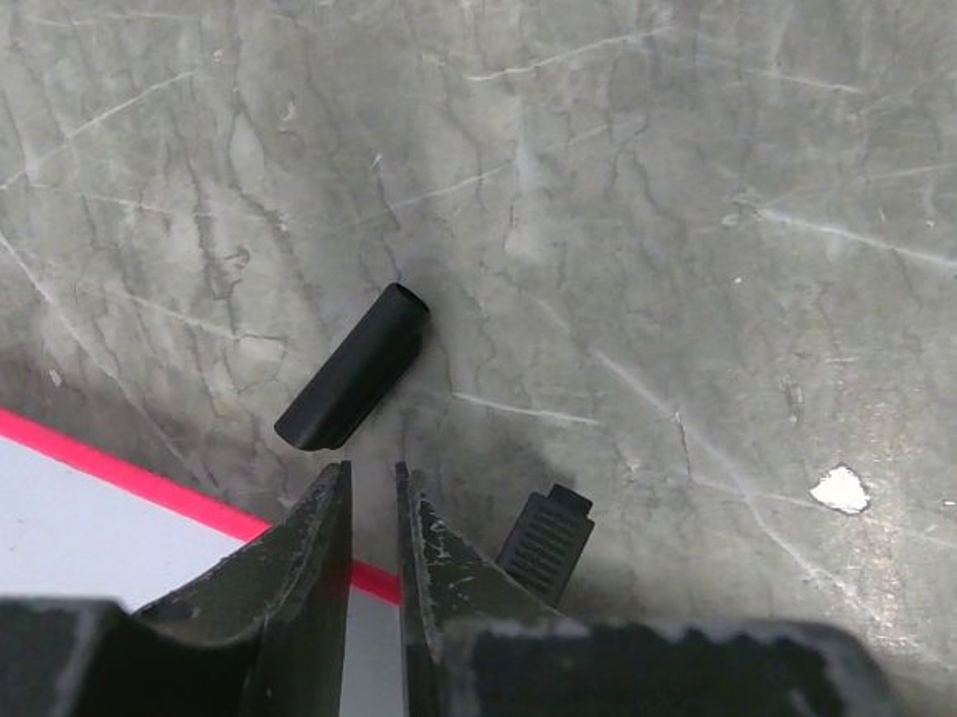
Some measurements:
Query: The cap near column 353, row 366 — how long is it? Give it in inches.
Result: The physical length of the cap near column 353, row 366 comes to roughly 1.6 inches.
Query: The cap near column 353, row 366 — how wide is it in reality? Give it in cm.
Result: The cap near column 353, row 366 measures 1.5 centimeters across.
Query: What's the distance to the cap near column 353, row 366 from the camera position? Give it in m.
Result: The cap near column 353, row 366 appears at a camera distance of 0.150 meters.
